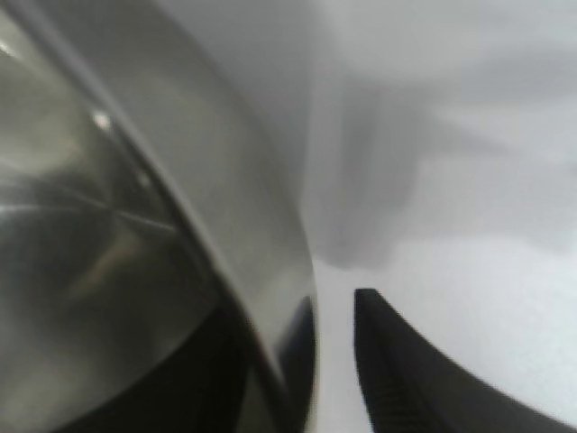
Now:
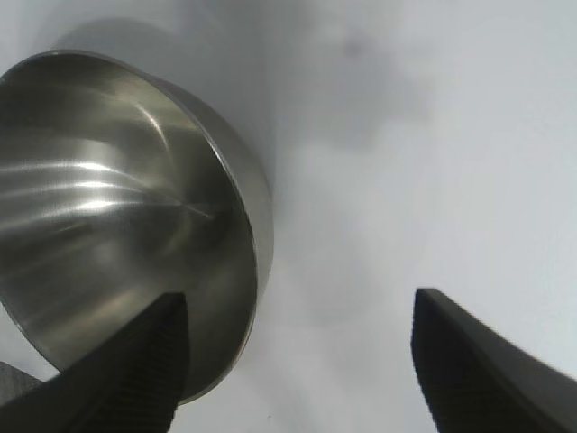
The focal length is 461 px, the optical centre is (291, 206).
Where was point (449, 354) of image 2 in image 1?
on the gripper
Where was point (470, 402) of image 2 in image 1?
on the gripper
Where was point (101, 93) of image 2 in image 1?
out of view
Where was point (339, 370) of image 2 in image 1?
out of view
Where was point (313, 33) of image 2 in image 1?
out of view
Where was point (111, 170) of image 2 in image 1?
out of view
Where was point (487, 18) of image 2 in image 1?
out of view
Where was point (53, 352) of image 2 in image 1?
out of view
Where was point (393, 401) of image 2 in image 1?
out of view
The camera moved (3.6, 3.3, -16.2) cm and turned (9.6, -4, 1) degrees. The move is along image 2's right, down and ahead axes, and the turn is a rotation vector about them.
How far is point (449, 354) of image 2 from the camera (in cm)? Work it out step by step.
In image 1: it moves with the camera, so can't triangulate
Depth by eye ≈ 9.8 cm
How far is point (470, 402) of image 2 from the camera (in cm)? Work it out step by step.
In image 1: it moves with the camera, so can't triangulate
Depth by eye ≈ 8.8 cm
